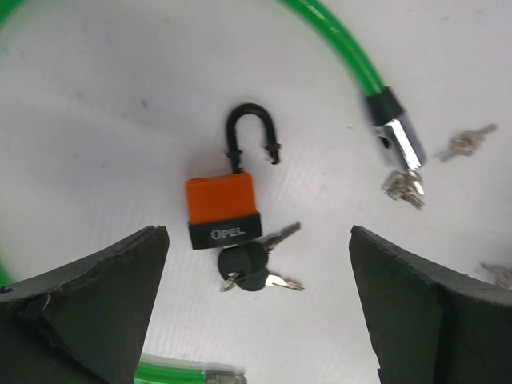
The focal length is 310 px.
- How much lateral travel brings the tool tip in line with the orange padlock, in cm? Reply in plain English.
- Close to 1.9 cm left.
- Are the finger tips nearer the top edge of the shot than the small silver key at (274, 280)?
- Yes.
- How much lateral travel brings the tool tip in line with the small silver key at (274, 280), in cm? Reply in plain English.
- Close to 1.3 cm right.
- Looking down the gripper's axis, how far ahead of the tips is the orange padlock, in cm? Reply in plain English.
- It's 3.0 cm.
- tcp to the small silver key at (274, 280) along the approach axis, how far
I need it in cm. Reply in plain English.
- Approximately 1.9 cm.
